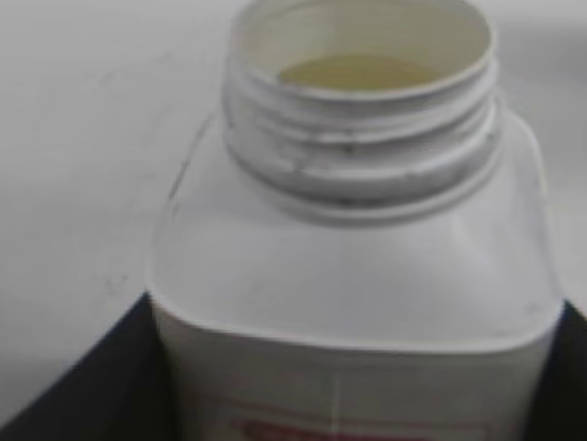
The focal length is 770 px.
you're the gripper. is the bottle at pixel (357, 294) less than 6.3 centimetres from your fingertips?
Yes.
